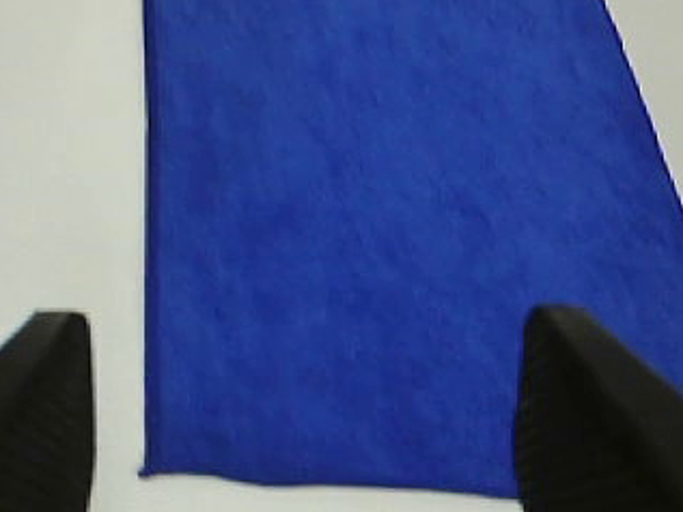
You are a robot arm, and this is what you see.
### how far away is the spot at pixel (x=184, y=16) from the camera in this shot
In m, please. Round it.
0.51

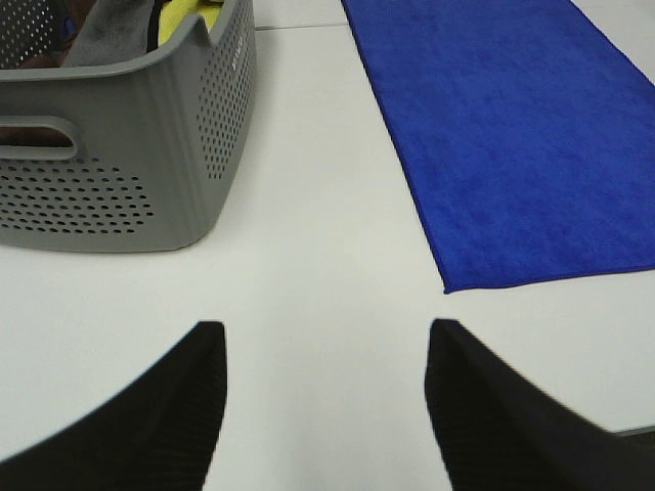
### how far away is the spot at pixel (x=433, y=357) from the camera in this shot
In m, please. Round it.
0.11

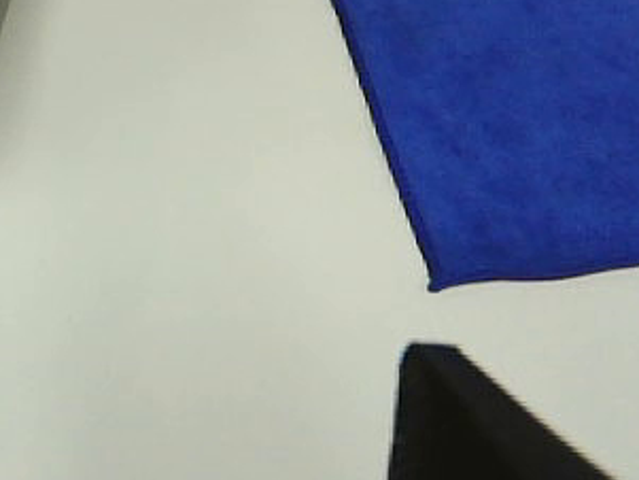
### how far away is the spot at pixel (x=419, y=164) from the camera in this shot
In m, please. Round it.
0.47

